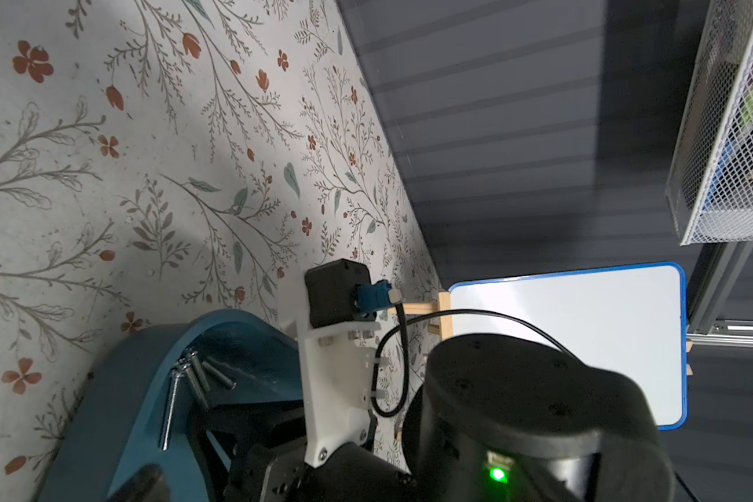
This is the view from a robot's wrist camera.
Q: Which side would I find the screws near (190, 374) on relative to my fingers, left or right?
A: It's left for the screws near (190, 374).
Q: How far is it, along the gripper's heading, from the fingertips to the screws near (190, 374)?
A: I'd say 12.5 cm.
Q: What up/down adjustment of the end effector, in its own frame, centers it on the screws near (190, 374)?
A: You'd move 8.1 cm down.
